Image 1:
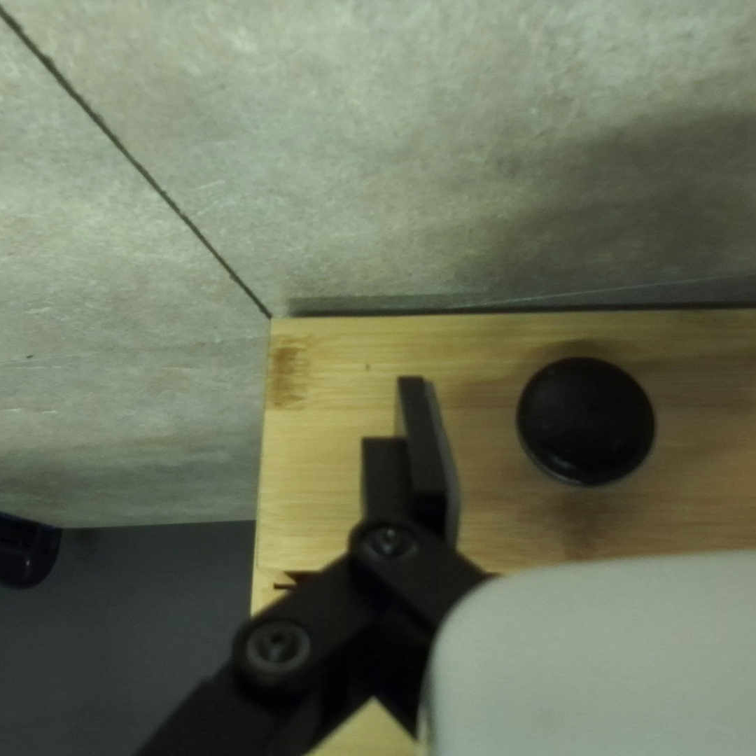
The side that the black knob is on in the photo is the right.
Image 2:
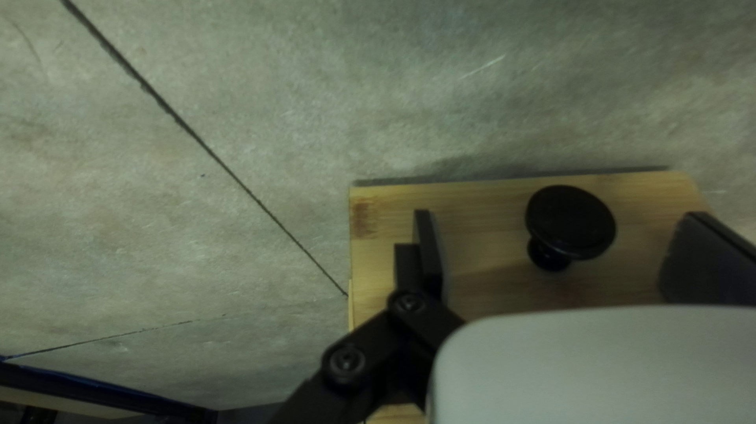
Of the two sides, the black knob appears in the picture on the right.
